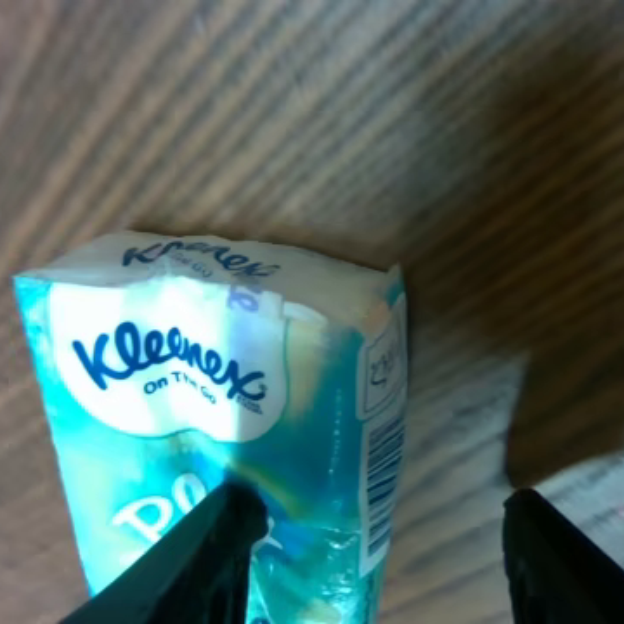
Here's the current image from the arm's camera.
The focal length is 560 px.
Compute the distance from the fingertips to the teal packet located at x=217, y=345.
0.042 m

